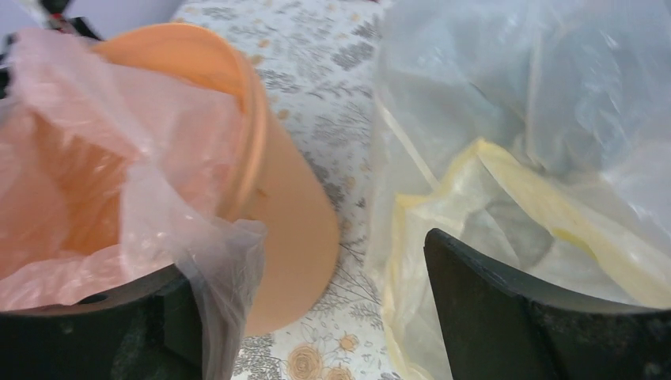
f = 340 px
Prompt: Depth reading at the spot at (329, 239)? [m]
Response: 0.362 m

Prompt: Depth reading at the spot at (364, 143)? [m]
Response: 0.462 m

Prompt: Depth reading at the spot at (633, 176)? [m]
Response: 0.209 m

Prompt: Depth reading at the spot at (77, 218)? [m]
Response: 0.301 m

